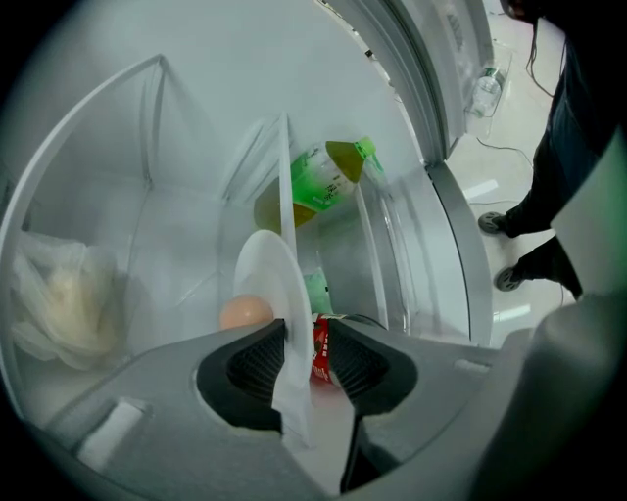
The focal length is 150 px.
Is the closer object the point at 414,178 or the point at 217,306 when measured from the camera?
the point at 217,306

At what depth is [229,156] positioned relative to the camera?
0.757 feet

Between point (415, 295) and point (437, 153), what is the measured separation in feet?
1.154

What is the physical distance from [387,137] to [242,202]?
0.370 meters

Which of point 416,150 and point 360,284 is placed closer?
point 416,150

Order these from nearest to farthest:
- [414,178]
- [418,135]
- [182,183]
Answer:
[418,135] < [182,183] < [414,178]

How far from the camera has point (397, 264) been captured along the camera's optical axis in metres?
0.263

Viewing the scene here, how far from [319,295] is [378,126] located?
34.0 centimetres

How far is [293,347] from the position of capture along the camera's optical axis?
0.098m

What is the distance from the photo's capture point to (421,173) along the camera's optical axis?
0.315 m

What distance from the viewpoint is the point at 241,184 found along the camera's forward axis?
30.5cm

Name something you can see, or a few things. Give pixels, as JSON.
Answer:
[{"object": "brown egg", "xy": [246, 314]}, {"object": "round white plate", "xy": [265, 279]}]

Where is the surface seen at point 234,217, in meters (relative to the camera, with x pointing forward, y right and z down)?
(0.361, -0.212, -0.084)

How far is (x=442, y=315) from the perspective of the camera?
25.7 centimetres

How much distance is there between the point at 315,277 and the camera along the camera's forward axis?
298 millimetres

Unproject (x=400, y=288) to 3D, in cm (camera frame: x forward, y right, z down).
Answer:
(25.2, 16.2, 7.4)

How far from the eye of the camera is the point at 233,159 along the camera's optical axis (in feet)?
0.786

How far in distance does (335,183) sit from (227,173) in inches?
9.05
